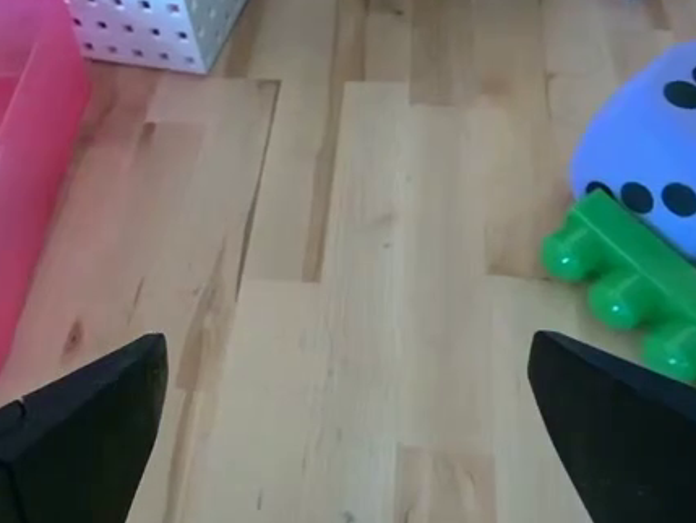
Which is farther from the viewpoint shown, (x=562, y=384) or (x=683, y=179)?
(x=683, y=179)

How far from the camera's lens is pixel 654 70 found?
0.250m

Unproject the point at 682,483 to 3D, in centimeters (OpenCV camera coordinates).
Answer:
(4.4, 3.0, 7.3)

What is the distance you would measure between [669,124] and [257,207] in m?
0.207

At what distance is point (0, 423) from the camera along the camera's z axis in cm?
6.4

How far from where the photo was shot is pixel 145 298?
11.02 inches

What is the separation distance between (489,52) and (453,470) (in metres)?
0.278

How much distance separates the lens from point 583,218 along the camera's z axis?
268 mm

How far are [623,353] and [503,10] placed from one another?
0.262 meters

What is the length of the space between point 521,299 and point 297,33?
0.250 metres

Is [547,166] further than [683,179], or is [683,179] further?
[547,166]

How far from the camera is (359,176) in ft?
1.050

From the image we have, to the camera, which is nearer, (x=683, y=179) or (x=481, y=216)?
(x=683, y=179)

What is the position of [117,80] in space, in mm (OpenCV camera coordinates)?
(-166, -130, 363)

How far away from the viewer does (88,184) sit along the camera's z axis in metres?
0.318

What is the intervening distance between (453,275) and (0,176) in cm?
24.0

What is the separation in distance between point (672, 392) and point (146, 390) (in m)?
0.084

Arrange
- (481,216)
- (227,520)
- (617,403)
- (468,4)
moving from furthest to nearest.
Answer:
1. (468,4)
2. (481,216)
3. (227,520)
4. (617,403)

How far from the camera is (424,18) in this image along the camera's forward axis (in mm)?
391

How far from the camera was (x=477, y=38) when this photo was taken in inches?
14.93

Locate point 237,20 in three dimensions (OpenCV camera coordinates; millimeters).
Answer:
(-85, -184, 393)

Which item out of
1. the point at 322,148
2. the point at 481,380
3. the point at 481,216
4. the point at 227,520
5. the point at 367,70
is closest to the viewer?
the point at 227,520

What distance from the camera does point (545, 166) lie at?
32.3 centimetres
